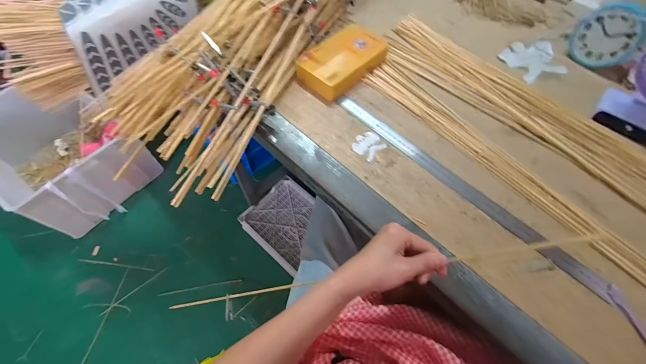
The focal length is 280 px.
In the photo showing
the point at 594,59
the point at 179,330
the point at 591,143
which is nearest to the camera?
the point at 591,143

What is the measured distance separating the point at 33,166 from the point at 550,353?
1760 millimetres

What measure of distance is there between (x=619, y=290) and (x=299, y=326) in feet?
1.458

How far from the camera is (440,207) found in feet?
1.492

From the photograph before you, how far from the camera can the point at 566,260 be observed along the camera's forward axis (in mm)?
411

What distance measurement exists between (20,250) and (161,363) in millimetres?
684

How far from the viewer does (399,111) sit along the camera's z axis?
1.812 ft

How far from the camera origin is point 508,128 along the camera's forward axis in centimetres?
53.9

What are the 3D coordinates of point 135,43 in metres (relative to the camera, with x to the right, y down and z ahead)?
(-0.366, -0.269, 0.562)

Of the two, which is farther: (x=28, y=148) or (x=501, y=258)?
(x=28, y=148)

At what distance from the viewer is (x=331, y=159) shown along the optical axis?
0.490 metres

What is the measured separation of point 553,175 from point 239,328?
952 mm

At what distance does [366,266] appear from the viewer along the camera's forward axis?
0.320 m

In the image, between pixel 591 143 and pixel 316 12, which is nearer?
pixel 591 143

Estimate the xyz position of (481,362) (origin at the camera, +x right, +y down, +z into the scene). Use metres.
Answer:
(0.247, 0.280, 0.437)

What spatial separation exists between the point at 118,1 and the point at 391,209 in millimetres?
623

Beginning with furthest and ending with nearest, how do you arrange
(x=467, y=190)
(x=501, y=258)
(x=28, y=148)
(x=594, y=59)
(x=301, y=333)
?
(x=28, y=148), (x=594, y=59), (x=467, y=190), (x=501, y=258), (x=301, y=333)

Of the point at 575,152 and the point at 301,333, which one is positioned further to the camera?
the point at 575,152

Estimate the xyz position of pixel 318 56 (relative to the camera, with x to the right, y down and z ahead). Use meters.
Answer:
(-0.008, -0.246, 0.560)

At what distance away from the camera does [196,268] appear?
105.3 centimetres

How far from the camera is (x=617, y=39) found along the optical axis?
590 millimetres

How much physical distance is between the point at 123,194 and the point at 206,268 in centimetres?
43.1

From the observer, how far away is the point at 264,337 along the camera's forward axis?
1.009 feet
